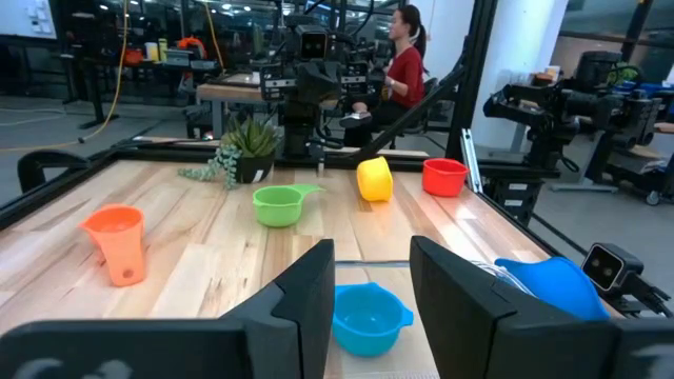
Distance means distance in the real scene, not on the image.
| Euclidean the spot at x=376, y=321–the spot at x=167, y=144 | 66.1 cm |
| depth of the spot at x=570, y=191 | 348.3 cm |
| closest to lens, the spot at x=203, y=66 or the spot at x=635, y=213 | the spot at x=635, y=213 |
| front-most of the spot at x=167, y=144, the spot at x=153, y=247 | the spot at x=153, y=247 |
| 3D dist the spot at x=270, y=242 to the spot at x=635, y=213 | 381.1 cm |
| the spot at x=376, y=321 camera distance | 31.6 cm |
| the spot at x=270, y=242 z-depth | 45.6 cm |
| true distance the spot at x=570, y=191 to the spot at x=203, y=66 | 411.8 cm |
